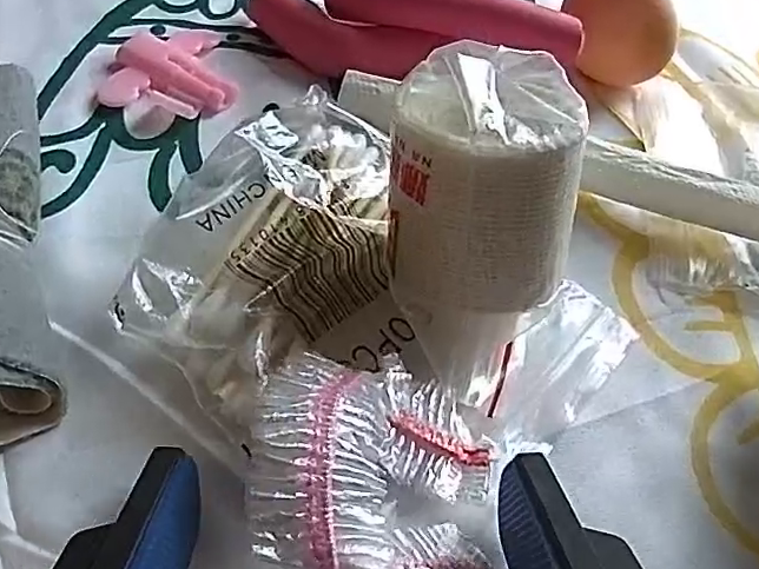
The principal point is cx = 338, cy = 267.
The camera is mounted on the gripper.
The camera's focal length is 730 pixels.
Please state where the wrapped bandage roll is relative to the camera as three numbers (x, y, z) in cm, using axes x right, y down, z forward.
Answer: (2.4, -1.3, 12.3)
